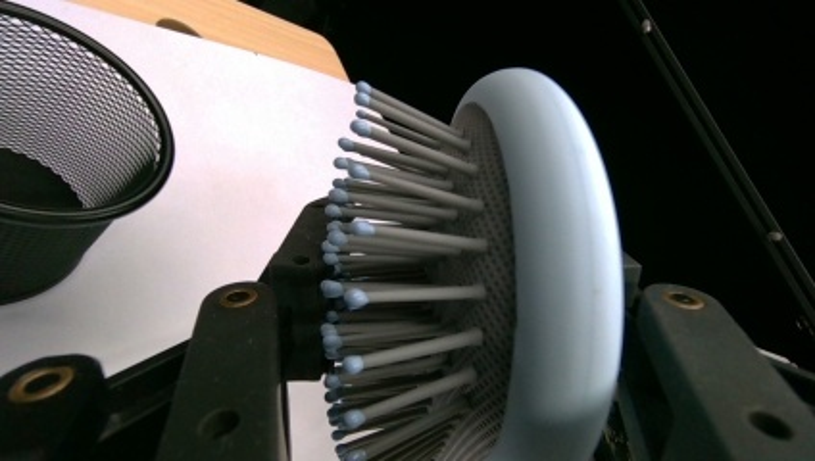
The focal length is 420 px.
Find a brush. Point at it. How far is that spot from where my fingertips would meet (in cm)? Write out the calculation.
Where the fingertips would meet: pixel (444, 238), depth ≈ 11.2 cm
Brush: pixel (471, 331), depth ≈ 7.8 cm
Forward = object depth − fingertip depth = 7.8 − 11.2 = -3.4 cm
Right of the fingertips ≈ 0.2 cm
Down from the fingertips ≈ 1.7 cm
Total distance = √(forward² + right² + down²) = √((-3.4)² + 0.2² + 1.7²) = 3.8 cm
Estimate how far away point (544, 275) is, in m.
0.066
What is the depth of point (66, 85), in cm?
18.1
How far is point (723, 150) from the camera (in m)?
0.863
